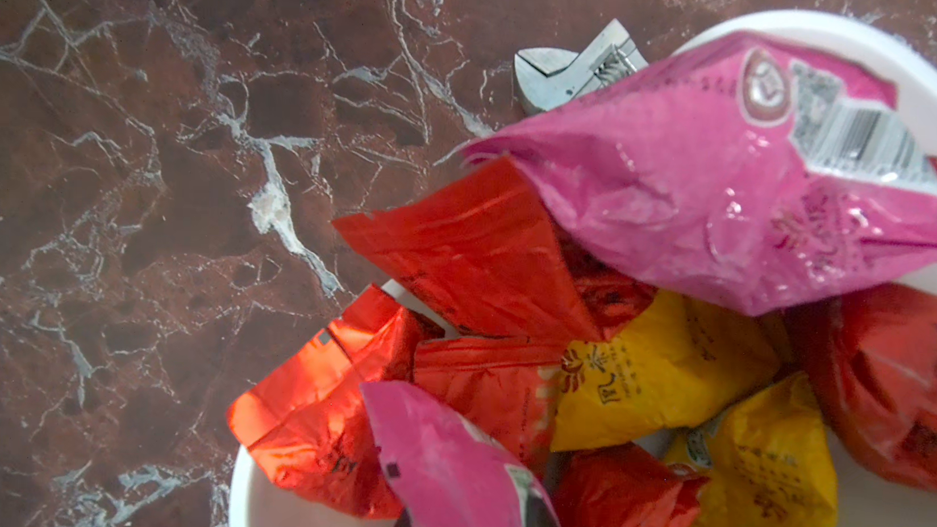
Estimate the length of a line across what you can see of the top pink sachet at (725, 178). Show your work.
Physical size ≈ 6.1 cm
Endpoints: (695, 47), (757, 314)
Size in pixels = √((757 − 695)² + (314 − 47)²) = 274 px
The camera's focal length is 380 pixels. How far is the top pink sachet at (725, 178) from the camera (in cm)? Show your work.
Distance from the camera = focal length × physical size ÷ size in pixels = 380 × 6.1 ÷ 274 = 8.5 cm
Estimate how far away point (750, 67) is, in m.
0.08
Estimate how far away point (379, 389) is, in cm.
9.3
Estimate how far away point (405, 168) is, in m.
0.19
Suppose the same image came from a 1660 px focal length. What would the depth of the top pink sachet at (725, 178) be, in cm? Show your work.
Distance from the camera = focal length × physical size ÷ size in pixels = 1660 × 6.1 ÷ 274 = 37.0 cm
